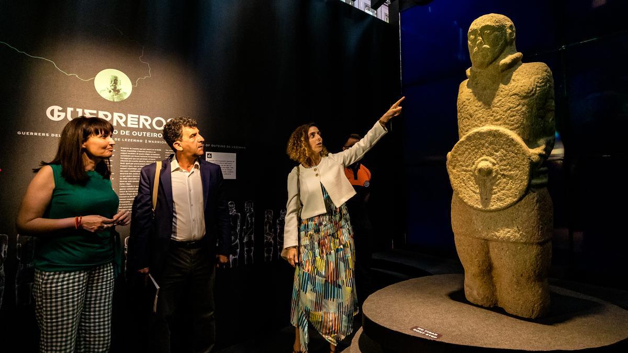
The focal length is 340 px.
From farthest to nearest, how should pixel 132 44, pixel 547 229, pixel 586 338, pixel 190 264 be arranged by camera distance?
pixel 132 44, pixel 190 264, pixel 547 229, pixel 586 338

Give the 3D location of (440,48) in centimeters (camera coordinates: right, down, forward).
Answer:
(171, -173, 461)

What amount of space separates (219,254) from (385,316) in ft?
4.14

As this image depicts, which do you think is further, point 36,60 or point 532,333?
point 36,60

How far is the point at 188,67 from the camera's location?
122 inches

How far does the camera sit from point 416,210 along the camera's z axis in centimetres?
488

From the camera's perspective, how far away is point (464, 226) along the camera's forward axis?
7.36ft

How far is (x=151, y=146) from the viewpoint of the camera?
284cm

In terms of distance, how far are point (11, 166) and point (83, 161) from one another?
2.45 ft

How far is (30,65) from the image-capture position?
2.41 m

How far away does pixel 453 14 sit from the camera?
14.7 ft

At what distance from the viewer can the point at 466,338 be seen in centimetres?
172

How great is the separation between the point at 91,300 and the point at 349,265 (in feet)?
5.58

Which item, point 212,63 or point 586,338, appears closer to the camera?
point 586,338

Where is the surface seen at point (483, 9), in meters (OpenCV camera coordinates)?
(2.08, -2.05, 4.18)

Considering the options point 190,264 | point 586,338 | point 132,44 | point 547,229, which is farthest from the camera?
point 132,44

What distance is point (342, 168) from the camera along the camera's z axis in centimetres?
271

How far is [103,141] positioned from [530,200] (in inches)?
100

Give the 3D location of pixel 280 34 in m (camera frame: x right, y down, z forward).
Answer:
(-0.37, -1.57, 3.77)

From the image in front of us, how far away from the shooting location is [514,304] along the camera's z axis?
6.64ft

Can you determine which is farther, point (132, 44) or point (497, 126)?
point (132, 44)

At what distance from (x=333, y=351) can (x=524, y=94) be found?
2.20 m

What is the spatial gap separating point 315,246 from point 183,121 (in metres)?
1.33
